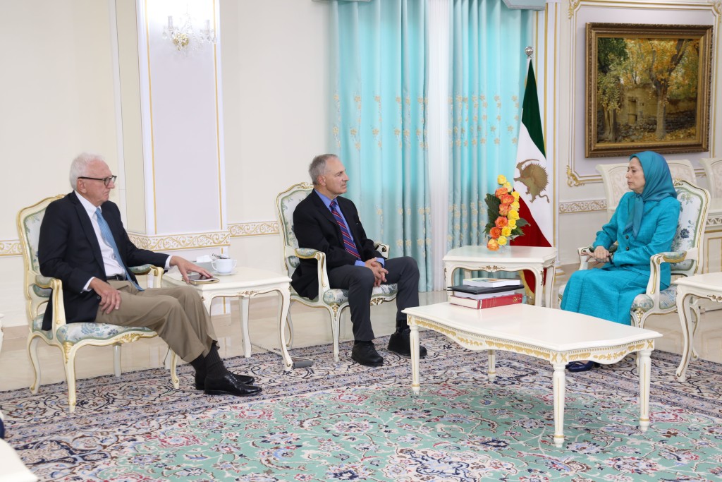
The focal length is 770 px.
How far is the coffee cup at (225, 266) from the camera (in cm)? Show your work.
Opposite edges: (212, 266), (236, 264)
Real span ≈ 15.2 cm
Span in the image = √((236 − 212)² + (266 − 264)²) = 24 px
Distance = focal length × real span / span in the image = 770 × 15.2 / 24 = 487.7 cm
